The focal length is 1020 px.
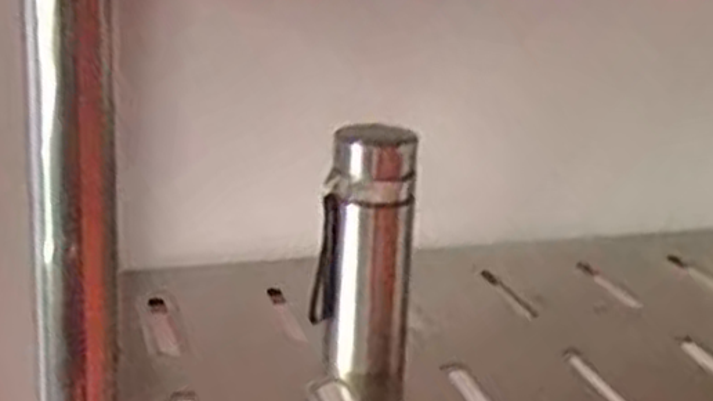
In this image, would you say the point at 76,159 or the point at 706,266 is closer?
the point at 76,159

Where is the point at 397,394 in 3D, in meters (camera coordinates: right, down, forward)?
(0.034, 0.159, 0.841)

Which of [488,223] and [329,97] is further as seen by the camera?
[488,223]

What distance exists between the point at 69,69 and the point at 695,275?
0.80 metres

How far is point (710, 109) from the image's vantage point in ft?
3.99

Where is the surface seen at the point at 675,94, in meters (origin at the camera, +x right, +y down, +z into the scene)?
(0.374, -0.124, 1.187)

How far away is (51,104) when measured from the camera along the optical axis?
509mm

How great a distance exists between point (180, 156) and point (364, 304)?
201 mm

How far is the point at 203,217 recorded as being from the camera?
0.95 meters

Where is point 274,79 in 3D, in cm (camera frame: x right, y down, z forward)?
(-6.6, -9.7, 81.3)

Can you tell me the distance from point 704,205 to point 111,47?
1064 mm

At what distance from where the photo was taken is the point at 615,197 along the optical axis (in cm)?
130.3

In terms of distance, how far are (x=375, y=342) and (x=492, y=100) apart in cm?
37.5

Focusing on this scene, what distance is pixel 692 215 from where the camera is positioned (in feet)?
4.44

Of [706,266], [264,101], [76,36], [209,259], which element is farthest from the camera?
[706,266]

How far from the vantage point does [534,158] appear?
119.9cm

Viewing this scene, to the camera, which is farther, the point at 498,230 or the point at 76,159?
the point at 498,230

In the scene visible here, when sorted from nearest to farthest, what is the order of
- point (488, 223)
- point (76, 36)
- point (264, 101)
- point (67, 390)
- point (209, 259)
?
point (76, 36) < point (67, 390) < point (264, 101) < point (209, 259) < point (488, 223)

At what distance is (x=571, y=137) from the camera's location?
1194mm

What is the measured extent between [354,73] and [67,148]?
1.353 feet

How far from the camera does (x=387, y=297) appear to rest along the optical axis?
80.2 cm

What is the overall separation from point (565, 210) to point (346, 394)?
55.1 centimetres

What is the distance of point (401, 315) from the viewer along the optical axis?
81.4 cm
